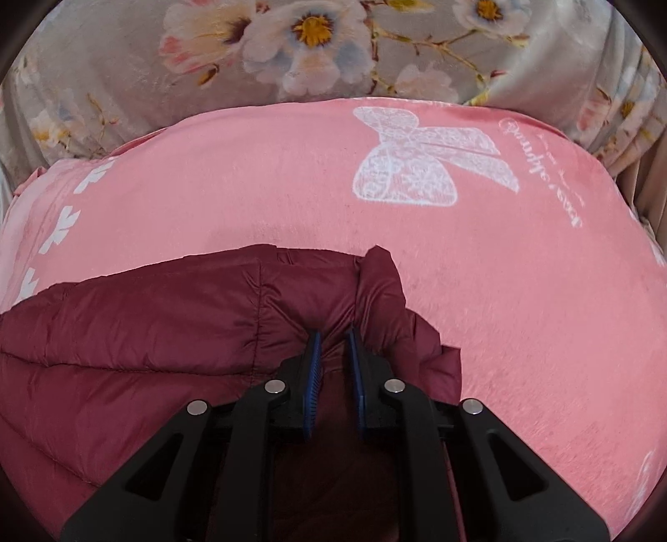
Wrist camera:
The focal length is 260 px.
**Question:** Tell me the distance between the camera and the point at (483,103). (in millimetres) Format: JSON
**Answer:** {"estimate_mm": 332}

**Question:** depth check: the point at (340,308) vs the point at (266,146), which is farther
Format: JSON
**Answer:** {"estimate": "point at (266,146)"}

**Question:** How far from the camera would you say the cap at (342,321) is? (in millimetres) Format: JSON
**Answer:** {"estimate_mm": null}

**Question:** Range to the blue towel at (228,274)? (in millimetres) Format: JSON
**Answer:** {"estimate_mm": null}

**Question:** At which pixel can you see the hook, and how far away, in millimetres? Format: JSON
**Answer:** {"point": null, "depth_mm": null}

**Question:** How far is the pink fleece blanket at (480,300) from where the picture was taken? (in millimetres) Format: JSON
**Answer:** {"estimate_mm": 158}

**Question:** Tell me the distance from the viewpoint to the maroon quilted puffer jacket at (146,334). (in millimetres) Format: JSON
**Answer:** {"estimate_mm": 117}

